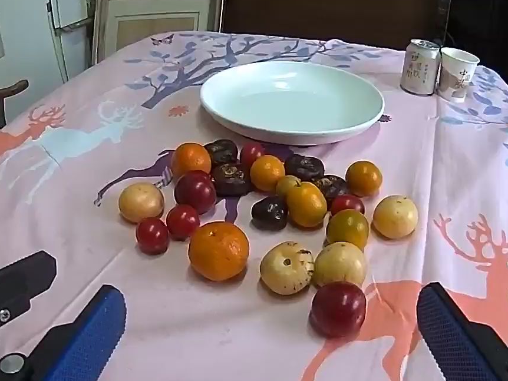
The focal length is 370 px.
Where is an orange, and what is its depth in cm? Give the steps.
Pixel: (218, 247)
Edge pixels: (188, 251), (248, 251)
Span in the image = 248 − 188 = 60 px
Actual span ≈ 4.7 cm
Distance from the camera = focal length × actual span / span in the image = 370 × 4.7 / 60 = 29.0 cm
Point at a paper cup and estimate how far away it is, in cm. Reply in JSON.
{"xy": [458, 64], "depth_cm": 53.4}
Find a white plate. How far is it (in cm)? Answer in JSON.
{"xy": [271, 101], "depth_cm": 53.6}
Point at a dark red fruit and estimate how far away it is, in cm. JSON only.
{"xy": [336, 314], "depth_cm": 24.0}
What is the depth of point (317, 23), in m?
1.296
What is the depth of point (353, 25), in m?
1.261
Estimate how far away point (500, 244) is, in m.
0.311
